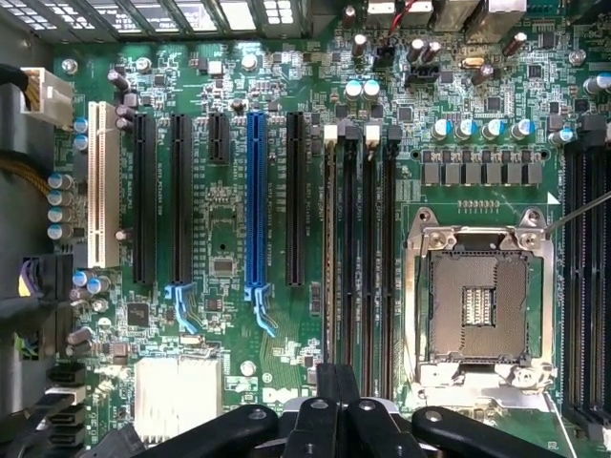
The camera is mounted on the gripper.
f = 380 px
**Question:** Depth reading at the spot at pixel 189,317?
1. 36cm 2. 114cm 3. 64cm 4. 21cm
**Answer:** 4.

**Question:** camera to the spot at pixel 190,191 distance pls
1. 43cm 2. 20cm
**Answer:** 2.

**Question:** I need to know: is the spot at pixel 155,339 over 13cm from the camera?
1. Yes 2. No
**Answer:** 1.

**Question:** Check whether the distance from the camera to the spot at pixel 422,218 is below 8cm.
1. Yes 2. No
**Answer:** 2.

